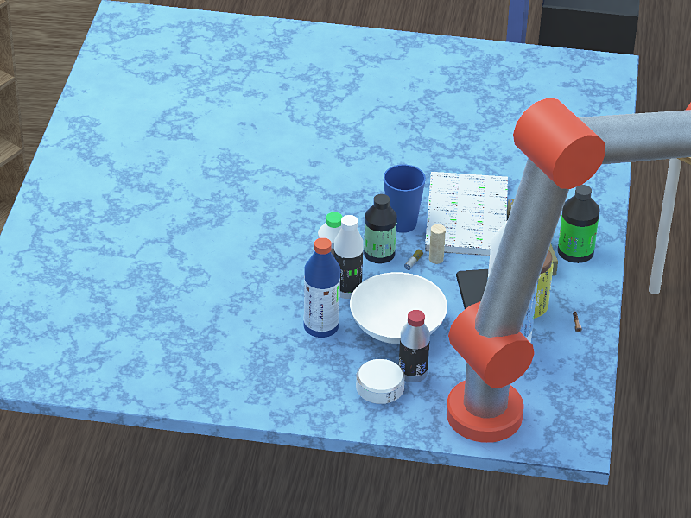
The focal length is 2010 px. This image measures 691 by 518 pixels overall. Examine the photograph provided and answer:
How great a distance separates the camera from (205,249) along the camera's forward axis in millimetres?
3814

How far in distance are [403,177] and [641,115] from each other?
0.713 metres

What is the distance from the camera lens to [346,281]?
3.688 m

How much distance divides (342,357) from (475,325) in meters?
0.339

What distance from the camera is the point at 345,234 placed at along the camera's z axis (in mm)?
3631

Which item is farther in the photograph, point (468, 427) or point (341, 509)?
point (341, 509)

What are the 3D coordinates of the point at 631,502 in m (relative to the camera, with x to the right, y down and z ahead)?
(0.635, 0.541, 4.468)

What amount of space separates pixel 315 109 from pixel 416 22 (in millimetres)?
1768

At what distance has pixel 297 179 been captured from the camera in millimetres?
3978

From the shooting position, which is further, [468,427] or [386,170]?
[386,170]

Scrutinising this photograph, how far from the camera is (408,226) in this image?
385.3 centimetres

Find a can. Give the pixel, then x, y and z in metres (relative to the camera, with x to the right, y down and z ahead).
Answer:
(380, 381), at (0.061, 0.213, 3.508)

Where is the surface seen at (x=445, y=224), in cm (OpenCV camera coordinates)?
(19.1, -6.5, 385.6)

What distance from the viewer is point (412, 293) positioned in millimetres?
3703

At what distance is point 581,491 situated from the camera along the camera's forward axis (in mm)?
4490

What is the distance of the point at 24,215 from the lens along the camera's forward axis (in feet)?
12.721

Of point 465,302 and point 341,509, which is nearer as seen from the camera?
point 465,302

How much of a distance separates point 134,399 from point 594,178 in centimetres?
107.2
